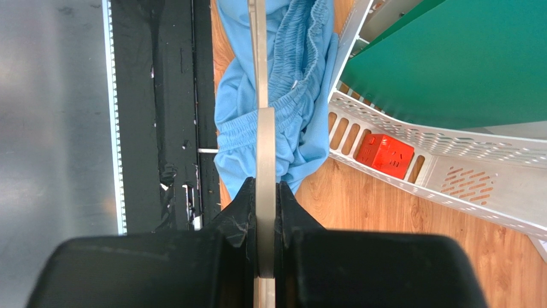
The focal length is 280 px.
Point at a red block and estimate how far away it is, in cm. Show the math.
Pixel: (384, 154)
Opposite edges: (361, 143), (409, 165)
Span in the image = sqrt((409 - 361)^2 + (165 - 143)^2) = 53 px
True span: about 8.3 cm
Distance = focal length * true span / span in the image = 280 * 8.3 / 53 = 43.8 cm
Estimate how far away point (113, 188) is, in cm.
43.2
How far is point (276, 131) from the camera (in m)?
0.390
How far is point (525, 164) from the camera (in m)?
0.335
